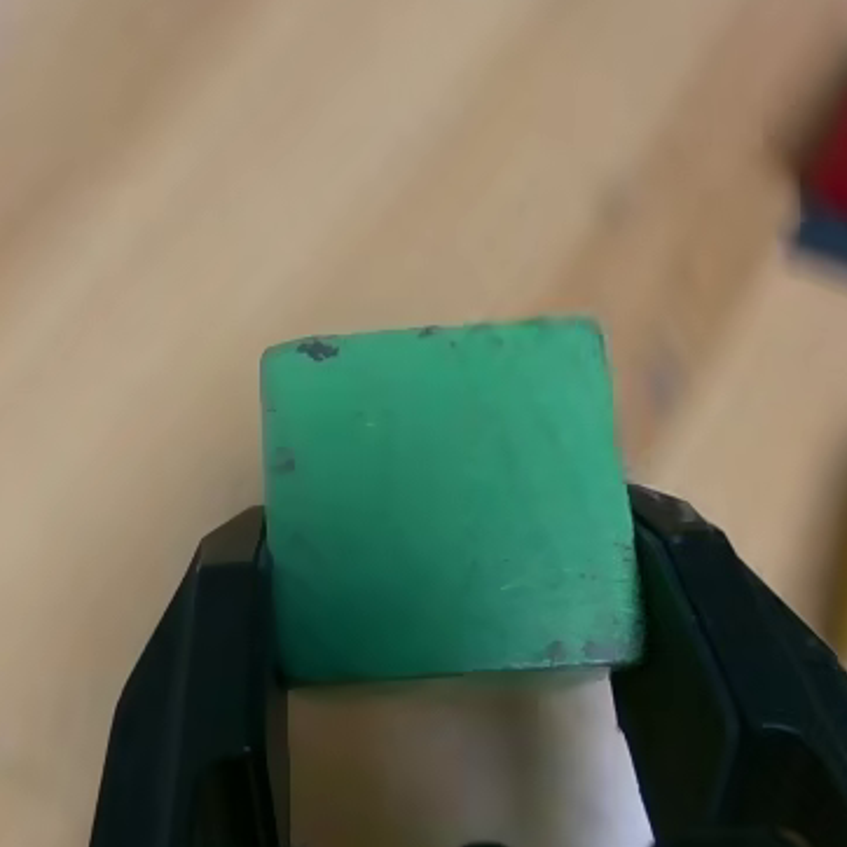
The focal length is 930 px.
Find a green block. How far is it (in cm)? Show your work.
Location: (450, 506)
Edge pixels: (268, 516), (623, 488)
Span in the image = sqrt((623 - 268)^2 + (516 - 488)^2) = 356 px
Physical span ≈ 3.9 cm
Distance from the camera = focal length * physical span / span in the image = 930 * 3.9 / 356 = 10.2 cm
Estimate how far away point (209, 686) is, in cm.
8.8
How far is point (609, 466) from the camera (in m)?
0.10
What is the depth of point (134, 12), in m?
0.24
